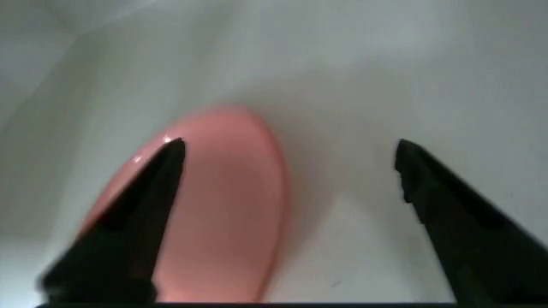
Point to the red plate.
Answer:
[214, 204]

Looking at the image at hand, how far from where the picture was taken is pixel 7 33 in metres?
0.472

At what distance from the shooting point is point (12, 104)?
1.581 ft
